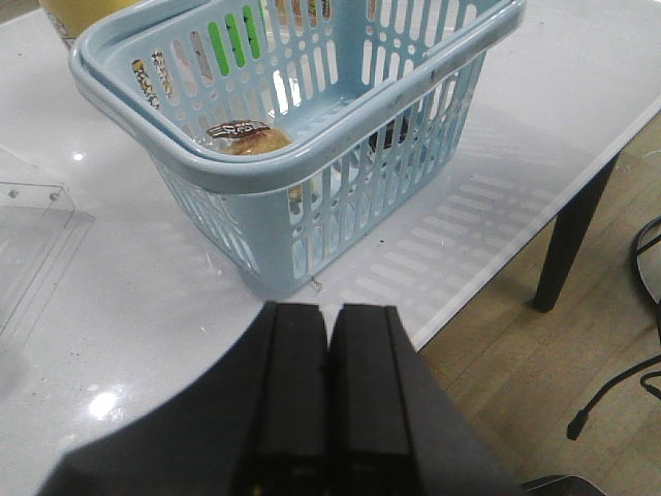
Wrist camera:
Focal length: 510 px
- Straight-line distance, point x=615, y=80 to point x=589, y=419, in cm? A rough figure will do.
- 79cm
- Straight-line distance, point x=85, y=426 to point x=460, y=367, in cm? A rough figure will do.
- 96cm
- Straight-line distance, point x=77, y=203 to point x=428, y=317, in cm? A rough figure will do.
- 37cm
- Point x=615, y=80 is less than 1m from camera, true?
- yep
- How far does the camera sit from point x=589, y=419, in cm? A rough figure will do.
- 110cm
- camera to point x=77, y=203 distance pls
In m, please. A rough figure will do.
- 0.52m
